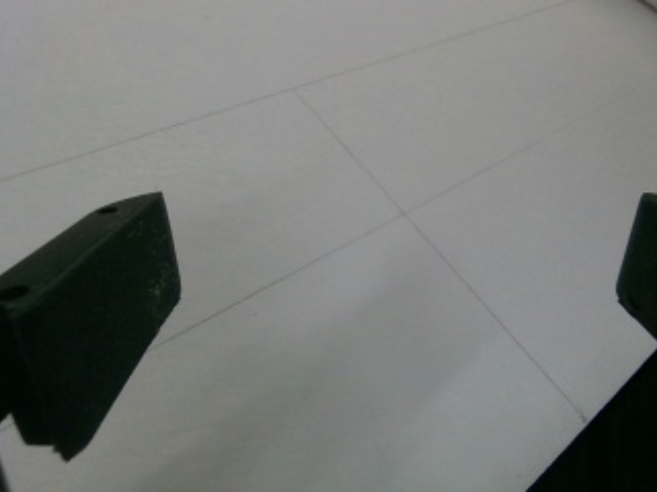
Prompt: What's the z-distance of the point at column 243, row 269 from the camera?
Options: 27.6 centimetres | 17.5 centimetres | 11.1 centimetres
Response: 17.5 centimetres

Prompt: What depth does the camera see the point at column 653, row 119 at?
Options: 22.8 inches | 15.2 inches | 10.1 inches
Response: 10.1 inches

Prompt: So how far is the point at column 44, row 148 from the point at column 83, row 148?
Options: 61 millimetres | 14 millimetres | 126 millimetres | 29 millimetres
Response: 14 millimetres

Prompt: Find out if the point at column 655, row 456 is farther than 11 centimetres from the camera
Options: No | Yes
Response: Yes

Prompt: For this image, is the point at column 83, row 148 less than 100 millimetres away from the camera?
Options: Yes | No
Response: No

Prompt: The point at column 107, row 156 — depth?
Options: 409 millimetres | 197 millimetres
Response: 197 millimetres

